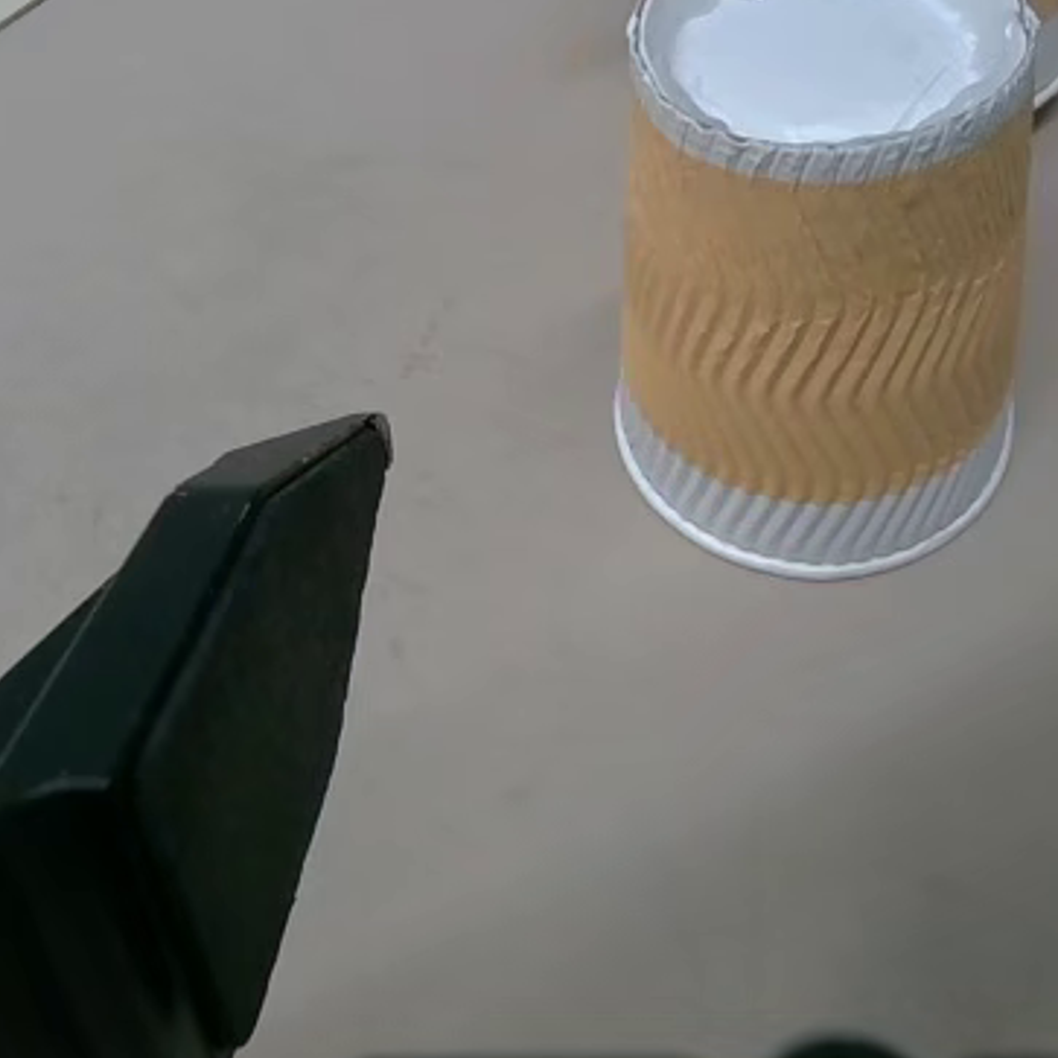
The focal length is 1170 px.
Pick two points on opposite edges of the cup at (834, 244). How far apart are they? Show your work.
Actual span ≈ 5.9 cm
Edges: (628, 236), (1024, 252)
Span in the image = sqrt((1024 - 628)^2 + (252 - 236)^2) = 396 px
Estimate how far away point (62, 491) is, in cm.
22.1
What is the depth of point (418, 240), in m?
0.254
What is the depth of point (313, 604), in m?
0.082
